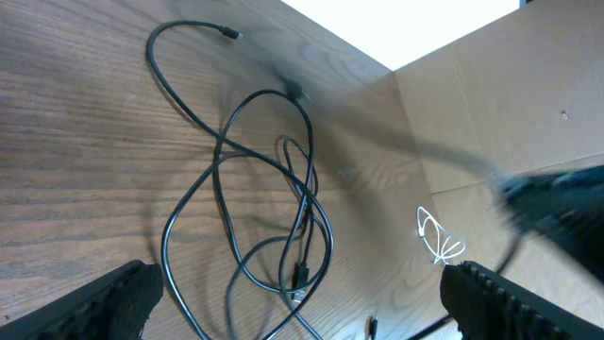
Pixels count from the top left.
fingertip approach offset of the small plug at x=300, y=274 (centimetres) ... 19.8
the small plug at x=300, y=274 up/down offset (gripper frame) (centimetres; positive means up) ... -19.4
